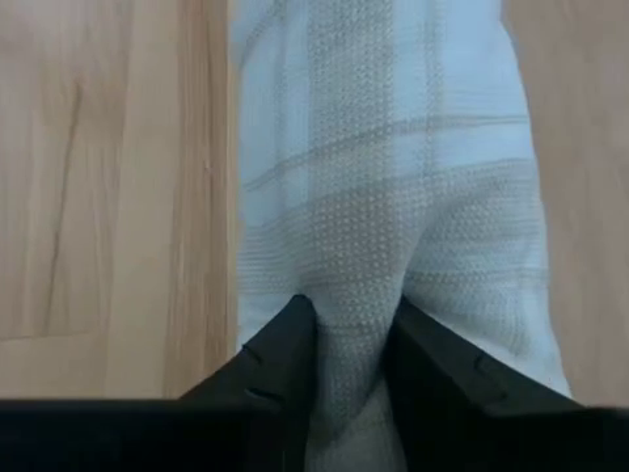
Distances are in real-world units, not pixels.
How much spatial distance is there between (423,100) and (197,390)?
0.236 ft

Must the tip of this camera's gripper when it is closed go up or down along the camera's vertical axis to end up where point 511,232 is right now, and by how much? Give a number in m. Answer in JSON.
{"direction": "up", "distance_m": 0.020}

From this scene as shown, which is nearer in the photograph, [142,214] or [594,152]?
[594,152]

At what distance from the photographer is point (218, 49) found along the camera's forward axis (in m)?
0.178

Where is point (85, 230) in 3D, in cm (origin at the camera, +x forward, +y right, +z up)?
(16.6, -9.0, 0.2)

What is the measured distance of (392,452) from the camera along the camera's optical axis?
0.287ft

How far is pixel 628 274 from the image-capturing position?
13.0 cm

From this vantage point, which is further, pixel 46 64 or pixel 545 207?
pixel 46 64

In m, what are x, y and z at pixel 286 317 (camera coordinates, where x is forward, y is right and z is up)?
(0.089, -0.006, -0.017)

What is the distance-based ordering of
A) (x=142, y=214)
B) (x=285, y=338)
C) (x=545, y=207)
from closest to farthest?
1. (x=285, y=338)
2. (x=545, y=207)
3. (x=142, y=214)

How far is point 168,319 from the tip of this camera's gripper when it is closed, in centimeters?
7.4

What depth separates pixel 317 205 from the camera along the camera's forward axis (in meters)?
0.093

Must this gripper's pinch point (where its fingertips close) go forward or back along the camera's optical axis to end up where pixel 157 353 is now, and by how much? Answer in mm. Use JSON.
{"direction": "forward", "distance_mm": 38}

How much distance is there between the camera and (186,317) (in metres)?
0.149

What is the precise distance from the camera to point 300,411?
0.073 meters

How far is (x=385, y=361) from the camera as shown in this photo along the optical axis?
0.093m

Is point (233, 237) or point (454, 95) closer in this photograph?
point (454, 95)

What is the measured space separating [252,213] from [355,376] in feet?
0.170

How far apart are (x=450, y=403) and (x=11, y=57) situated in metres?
0.237

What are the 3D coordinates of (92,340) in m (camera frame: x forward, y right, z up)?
(0.153, -0.081, -0.038)

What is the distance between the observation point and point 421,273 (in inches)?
3.74

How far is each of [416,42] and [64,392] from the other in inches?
6.23

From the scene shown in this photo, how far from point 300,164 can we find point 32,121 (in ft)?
0.503

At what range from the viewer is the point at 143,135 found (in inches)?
6.80

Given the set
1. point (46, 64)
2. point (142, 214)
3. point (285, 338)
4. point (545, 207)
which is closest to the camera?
point (285, 338)

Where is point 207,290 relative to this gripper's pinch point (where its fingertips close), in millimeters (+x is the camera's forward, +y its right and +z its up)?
(41, -47, 0)

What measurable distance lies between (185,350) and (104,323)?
3.4 centimetres
